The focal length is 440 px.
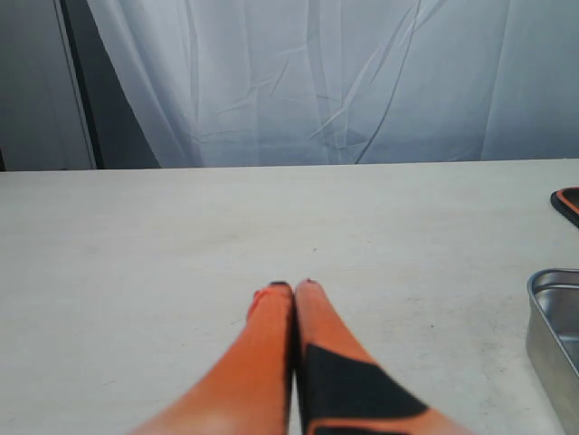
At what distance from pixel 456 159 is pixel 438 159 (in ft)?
0.11

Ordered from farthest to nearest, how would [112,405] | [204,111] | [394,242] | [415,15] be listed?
1. [204,111]
2. [415,15]
3. [394,242]
4. [112,405]

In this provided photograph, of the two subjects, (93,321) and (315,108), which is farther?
(315,108)

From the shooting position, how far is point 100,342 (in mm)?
378

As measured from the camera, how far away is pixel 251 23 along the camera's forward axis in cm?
68.7

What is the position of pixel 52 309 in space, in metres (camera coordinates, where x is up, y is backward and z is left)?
(-0.103, -0.415, 0.217)

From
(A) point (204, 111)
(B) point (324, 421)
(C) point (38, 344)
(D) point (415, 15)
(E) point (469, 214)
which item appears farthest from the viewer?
(A) point (204, 111)

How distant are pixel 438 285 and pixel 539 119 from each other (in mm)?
490

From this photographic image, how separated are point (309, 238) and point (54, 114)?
0.57 m

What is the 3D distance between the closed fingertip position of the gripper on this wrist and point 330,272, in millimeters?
345

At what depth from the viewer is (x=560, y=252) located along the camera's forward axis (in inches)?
19.30

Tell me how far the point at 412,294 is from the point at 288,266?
12.7 centimetres

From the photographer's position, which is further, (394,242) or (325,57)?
(325,57)

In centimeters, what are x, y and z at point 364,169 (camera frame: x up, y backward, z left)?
(4.2, -68.6, -11.7)

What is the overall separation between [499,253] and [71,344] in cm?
43.1

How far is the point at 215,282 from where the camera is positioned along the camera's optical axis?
1.462 ft

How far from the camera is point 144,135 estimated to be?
0.83 m

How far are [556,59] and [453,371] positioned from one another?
1.977 feet

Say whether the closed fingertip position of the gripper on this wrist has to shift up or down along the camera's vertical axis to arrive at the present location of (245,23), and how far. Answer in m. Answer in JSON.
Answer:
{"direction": "up", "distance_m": 0.299}

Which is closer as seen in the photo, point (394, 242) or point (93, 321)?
point (93, 321)

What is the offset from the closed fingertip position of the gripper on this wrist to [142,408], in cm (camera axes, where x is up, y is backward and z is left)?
(-11.9, -20.2, 10.6)

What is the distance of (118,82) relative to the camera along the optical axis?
0.79m

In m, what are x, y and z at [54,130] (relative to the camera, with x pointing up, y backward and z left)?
(0.122, -0.826, 0.429)

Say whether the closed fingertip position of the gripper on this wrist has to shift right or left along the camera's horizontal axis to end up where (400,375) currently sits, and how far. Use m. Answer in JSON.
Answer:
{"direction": "right", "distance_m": 0.084}

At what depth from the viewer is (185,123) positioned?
0.77 metres

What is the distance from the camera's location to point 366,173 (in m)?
0.68

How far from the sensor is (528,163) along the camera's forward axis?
70.9cm
